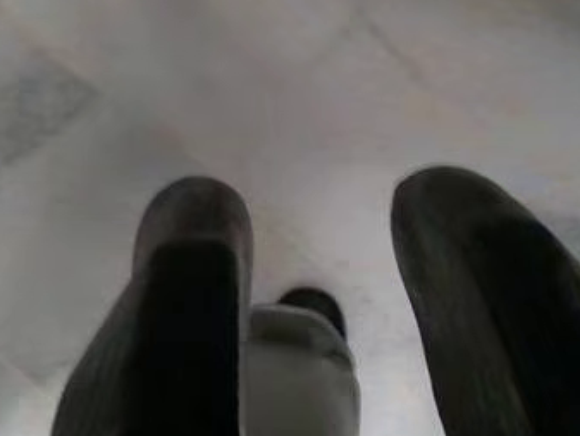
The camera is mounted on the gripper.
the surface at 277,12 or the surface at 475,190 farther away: The surface at 277,12.
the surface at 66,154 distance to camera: 24.6 inches.
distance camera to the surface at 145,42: 24.6 inches.
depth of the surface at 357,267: 24.5 inches.
